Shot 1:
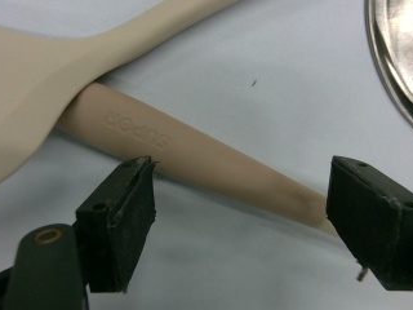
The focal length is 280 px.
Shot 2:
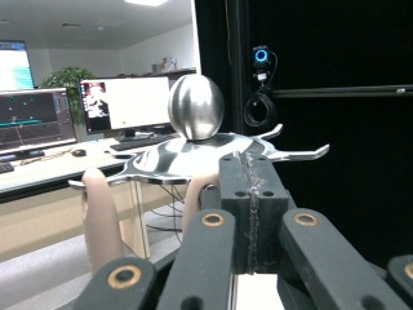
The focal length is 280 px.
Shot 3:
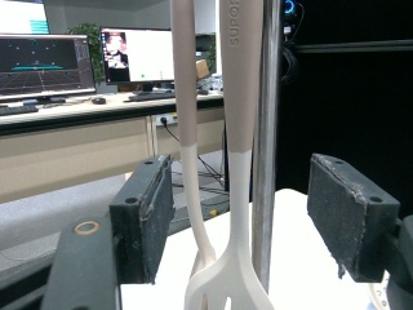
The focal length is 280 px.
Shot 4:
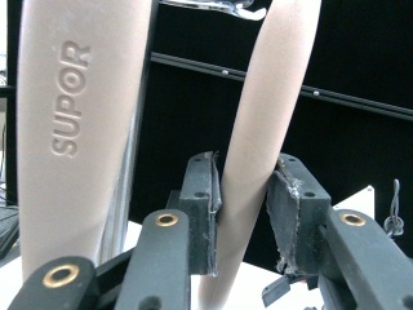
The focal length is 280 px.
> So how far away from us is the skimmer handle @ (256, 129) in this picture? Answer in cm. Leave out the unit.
8.6
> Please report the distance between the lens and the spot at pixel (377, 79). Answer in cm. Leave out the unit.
101.9
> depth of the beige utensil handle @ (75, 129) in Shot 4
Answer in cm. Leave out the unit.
5.4
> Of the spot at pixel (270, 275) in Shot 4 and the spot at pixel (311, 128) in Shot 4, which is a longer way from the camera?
spot at pixel (311, 128) in Shot 4
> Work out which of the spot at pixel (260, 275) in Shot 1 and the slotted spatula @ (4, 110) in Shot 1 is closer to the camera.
slotted spatula @ (4, 110) in Shot 1
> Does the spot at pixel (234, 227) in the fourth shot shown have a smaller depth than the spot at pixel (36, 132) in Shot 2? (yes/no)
Yes.
